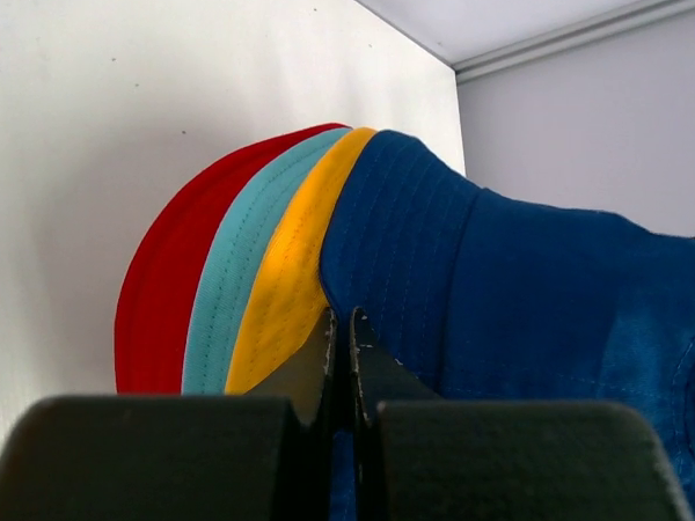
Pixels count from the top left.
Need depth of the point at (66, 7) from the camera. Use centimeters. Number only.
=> 24.1
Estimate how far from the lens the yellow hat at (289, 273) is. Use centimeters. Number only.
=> 13.5
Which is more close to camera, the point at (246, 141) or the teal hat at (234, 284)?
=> teal hat at (234, 284)
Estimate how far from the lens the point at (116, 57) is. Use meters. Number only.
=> 0.261
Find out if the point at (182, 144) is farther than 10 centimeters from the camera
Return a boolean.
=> true
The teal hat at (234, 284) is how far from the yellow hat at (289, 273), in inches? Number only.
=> 0.7
